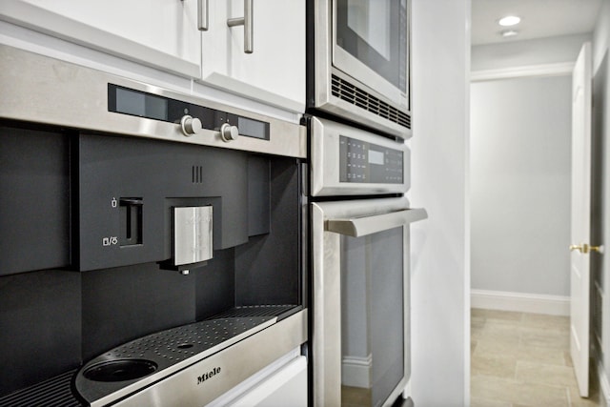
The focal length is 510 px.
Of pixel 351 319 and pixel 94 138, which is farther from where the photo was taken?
pixel 351 319

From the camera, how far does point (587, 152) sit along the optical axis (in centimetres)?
288

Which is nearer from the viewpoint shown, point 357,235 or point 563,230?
point 357,235

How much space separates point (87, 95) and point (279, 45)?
0.42m

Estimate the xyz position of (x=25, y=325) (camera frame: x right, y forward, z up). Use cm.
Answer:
(-32, 58, -14)

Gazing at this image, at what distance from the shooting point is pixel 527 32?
377cm

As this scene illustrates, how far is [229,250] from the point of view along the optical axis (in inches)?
37.2

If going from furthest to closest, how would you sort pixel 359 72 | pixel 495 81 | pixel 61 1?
pixel 495 81, pixel 359 72, pixel 61 1

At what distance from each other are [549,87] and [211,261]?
460cm

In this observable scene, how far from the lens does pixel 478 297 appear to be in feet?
16.1

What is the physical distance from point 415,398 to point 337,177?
1053 mm

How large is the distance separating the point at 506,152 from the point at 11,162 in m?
4.86

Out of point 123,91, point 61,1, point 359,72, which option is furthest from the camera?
point 359,72

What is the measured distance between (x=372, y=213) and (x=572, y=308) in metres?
2.92

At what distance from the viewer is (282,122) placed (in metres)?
0.86

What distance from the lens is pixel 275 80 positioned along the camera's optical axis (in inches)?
32.9

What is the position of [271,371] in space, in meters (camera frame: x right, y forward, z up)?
(-0.06, 0.87, -0.29)

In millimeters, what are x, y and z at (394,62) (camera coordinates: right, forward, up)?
(242, 1374, 383)

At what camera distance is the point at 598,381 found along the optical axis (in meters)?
3.12

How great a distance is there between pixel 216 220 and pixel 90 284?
0.20m

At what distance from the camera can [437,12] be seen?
1.66 metres

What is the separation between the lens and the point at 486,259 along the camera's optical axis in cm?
488

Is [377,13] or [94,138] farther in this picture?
[377,13]
